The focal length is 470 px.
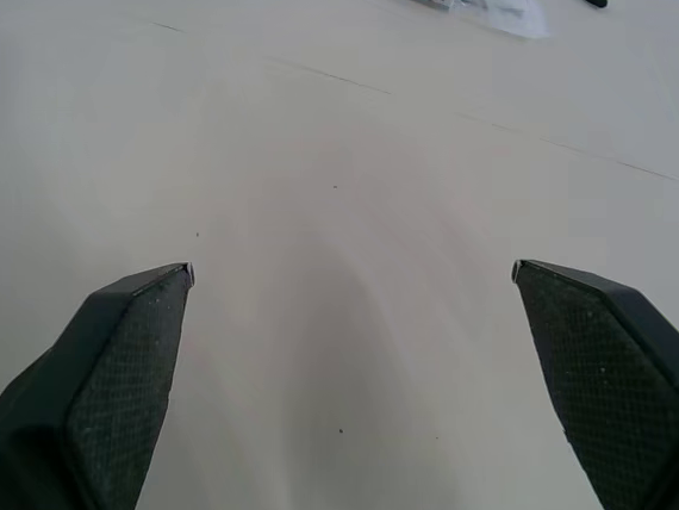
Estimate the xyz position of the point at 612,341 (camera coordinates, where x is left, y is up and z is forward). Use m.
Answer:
(-0.040, -0.013, 0.069)

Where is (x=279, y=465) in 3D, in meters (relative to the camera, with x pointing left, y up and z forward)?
(0.015, -0.053, 0.119)

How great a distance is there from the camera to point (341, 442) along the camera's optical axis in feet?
0.412

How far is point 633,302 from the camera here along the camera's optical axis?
2.80 inches

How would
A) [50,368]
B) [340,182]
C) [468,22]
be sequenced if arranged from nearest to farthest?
1. [50,368]
2. [340,182]
3. [468,22]

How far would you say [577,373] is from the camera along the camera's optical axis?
7.7 cm

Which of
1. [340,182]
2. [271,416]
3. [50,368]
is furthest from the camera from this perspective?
[340,182]

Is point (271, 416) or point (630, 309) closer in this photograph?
point (630, 309)

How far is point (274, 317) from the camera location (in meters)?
0.148

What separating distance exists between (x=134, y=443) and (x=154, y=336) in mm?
17

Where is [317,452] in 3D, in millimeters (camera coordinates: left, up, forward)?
(6, -52, 123)

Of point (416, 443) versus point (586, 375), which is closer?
point (586, 375)

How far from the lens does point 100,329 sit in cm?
6.5

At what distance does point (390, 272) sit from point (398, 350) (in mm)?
33

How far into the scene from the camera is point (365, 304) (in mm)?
159

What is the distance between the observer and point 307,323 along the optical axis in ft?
0.490

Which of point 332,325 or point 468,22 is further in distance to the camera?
point 468,22

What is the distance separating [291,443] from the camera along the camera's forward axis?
0.404 feet

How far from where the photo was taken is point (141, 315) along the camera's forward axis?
7.4 centimetres

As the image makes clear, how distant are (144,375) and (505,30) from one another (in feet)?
1.272

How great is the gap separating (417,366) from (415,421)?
1.8 centimetres
